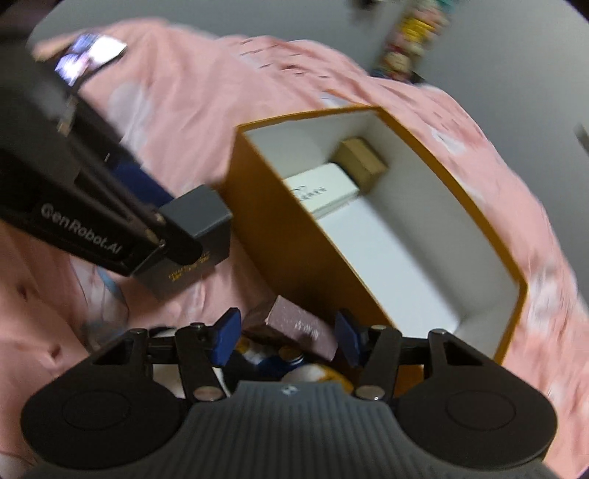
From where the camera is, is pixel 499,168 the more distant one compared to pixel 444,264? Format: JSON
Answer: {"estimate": true}
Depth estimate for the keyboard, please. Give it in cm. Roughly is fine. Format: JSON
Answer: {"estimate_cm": null}
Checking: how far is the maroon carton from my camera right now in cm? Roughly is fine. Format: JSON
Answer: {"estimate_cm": 18}
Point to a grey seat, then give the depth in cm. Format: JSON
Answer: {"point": null, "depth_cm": null}
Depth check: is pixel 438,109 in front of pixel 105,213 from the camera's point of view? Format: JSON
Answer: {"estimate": false}
